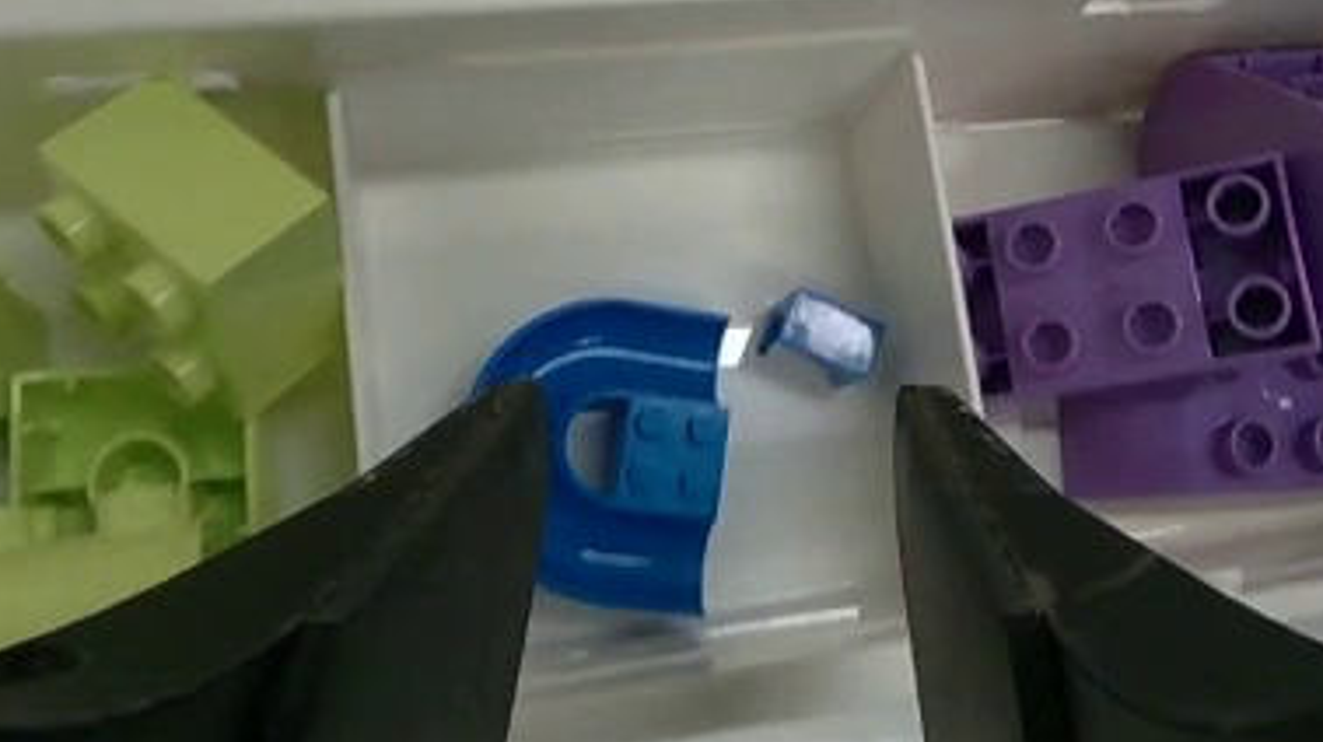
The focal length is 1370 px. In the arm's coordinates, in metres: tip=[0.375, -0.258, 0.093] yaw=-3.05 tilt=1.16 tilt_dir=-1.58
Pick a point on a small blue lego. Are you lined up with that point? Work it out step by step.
Small blue lego: at (810, 323)
Spot straight below the gripper: (662, 472)
Gap right in the picture ≈ 0.025 m
Gap up in the picture ≈ 0.026 m
Picture right, in the arm's axes = (cos(yaw), sin(yaw)) = (cos(-3.05), sin(-3.05)) = (-0.996, -0.091)
Picture up, in the arm's axes = (-sin(yaw), cos(yaw)) = (0.091, -0.996)
Move = gap right * picture right + gap up * picture up = 0.025 * (-0.996, -0.091) + 0.026 * (0.091, -0.996) = (-0.023, -0.028) m
Target = tip + move = (0.375, -0.258) + (-0.023, -0.028) = (0.352, -0.286) m
Distance to move = sqrt((-0.023)^2 + (-0.028)^2) = 0.036 m
Lined up (within 0.02 m)? 0.036 >= 0.02, so no
